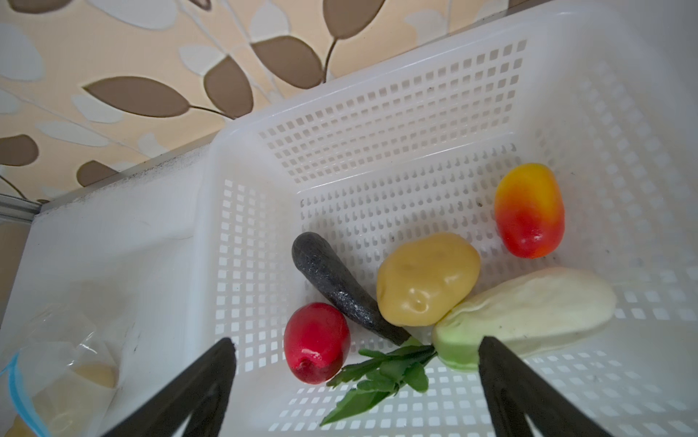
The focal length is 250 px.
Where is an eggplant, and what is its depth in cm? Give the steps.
Pixel: (336, 283)
Opposite edges: (296, 237), (388, 341)
Size in pixels = √((388 − 296)² + (341 − 237)²) = 139 px
Physical size ≈ 12.9 cm
Distance from the camera = focal length × physical size ÷ size in pixels = 250 × 12.9 ÷ 139 = 23.2 cm
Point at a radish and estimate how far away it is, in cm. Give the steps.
Pixel: (529, 306)
Opposite edges: (434, 346), (611, 287)
Size in pixels = √((611 − 434)² + (346 − 287)²) = 187 px
Physical size ≈ 13.0 cm
Distance from the camera = focal length × physical size ÷ size in pixels = 250 × 13.0 ÷ 187 = 17.4 cm
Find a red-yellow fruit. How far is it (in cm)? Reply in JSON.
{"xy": [529, 211], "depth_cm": 19.8}
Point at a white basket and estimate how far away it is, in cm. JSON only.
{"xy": [396, 113], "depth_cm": 24.1}
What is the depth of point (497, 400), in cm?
8.3
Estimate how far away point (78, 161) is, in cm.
44.0
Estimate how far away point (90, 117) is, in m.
0.370
